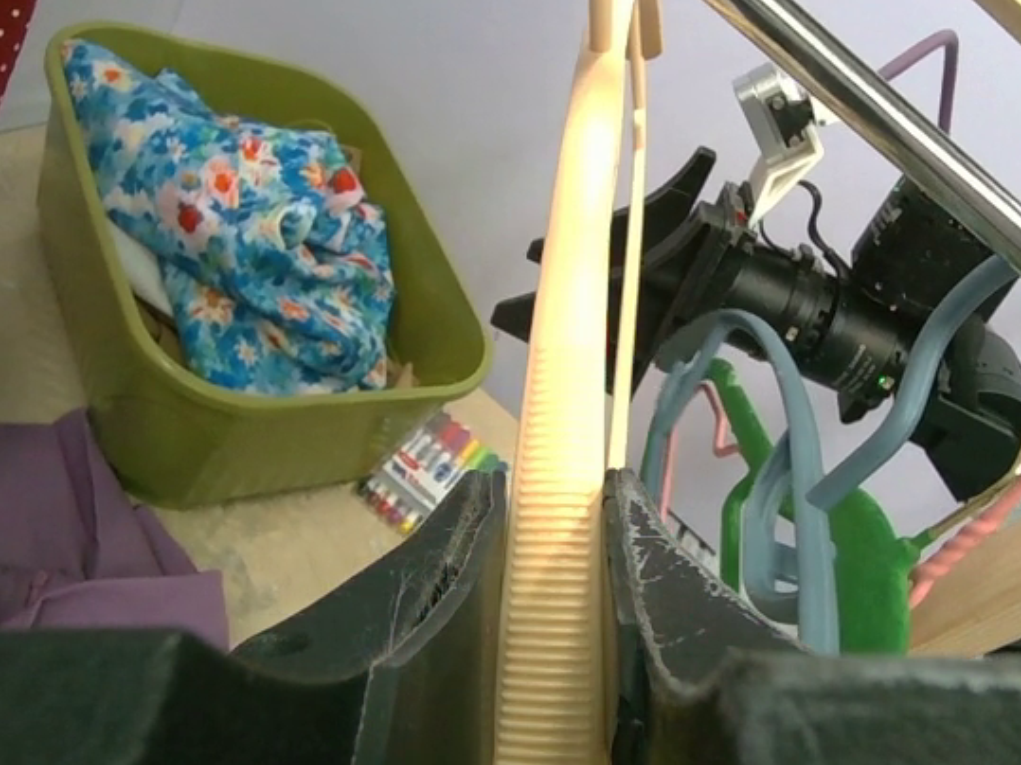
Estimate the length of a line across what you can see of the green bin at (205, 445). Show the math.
Real size ≈ 29.6 cm
Edges: (57, 297), (414, 197)
Size in the image = √((414 − 57)² + (297 − 197)²) = 371 px
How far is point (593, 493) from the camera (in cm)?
12.6
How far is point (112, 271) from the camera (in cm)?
49.9
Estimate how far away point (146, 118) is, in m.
0.565
